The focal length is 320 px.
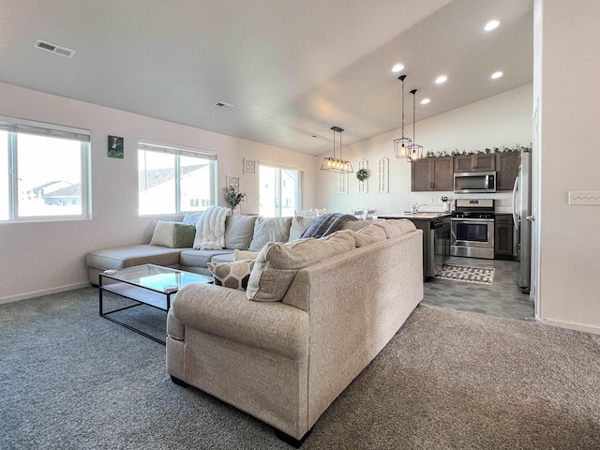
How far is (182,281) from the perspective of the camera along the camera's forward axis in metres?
2.83

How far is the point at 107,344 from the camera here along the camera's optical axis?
2.42 metres

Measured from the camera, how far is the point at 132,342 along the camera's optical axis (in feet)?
8.06

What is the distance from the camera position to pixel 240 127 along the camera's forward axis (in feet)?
18.4

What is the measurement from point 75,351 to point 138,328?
1.61ft

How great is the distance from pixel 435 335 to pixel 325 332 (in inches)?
57.9

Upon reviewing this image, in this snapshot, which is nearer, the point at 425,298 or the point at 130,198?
the point at 425,298

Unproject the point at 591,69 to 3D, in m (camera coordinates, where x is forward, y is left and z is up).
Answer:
(2.58, -2.37, 1.26)

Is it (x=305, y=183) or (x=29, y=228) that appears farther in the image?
(x=305, y=183)

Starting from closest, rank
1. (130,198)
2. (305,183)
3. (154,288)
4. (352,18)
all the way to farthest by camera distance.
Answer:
1. (154,288)
2. (352,18)
3. (130,198)
4. (305,183)

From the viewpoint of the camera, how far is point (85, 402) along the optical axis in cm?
171

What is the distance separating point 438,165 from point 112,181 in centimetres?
610

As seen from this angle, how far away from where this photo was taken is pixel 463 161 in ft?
21.4

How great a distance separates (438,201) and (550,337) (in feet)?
15.8

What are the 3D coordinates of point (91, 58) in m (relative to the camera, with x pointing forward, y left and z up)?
(3.12, 2.06, 1.64)

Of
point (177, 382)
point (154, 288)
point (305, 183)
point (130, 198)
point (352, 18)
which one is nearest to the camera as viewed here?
point (177, 382)

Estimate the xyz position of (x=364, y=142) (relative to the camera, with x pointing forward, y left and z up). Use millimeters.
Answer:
(7914, -1604, 2049)

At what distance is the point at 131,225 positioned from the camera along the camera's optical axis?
448 centimetres

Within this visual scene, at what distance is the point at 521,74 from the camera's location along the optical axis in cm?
546

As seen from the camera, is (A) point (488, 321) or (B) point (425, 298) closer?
(A) point (488, 321)

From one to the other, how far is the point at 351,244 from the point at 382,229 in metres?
0.64

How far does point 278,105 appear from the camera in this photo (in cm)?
499

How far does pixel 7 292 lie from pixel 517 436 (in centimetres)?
460
